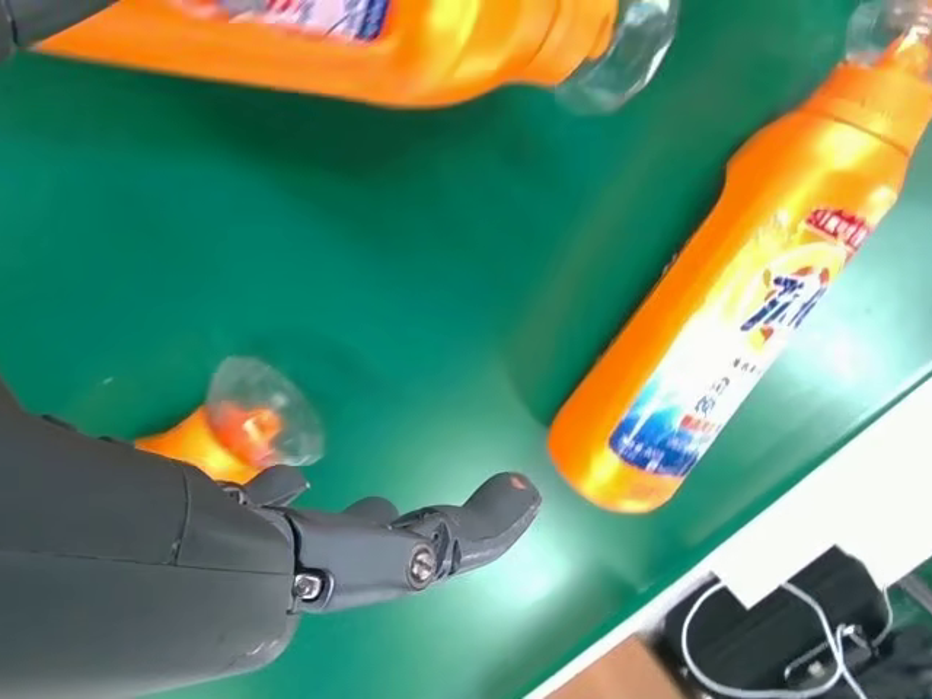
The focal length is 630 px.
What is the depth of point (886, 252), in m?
0.47
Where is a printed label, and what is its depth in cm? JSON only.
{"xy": [790, 262], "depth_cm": 33.4}
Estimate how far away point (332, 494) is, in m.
0.41
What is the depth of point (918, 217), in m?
0.46
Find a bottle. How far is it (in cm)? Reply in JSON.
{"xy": [814, 171], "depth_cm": 31.6}
